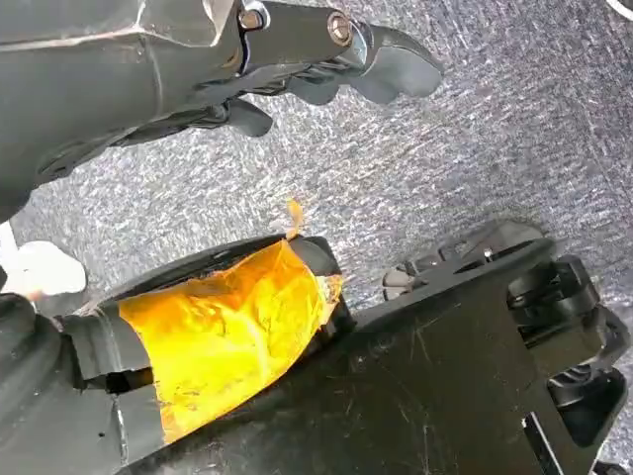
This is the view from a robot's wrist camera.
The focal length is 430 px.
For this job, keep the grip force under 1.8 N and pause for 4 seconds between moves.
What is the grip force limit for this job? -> 1.8 N
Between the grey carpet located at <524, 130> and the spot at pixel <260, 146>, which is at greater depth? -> the spot at pixel <260, 146>
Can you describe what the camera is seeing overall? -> Dark robot parts, including what look like mechanical fingers, are seen over a speckled grey carpet. One of the dark parts is wrapped in shiny, crinkled yellow-orange tape or film. A small white object is partly visible at the left side.
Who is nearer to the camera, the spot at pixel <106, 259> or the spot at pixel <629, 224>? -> the spot at pixel <629, 224>
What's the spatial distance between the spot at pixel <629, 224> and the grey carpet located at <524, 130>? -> ~16.0 cm
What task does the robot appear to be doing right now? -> No clear task is visible, as the robot's hand parts are just over the floor and don't seem to be holding anything.
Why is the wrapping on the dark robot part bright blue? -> It isn't blue; it's yellow-orange.
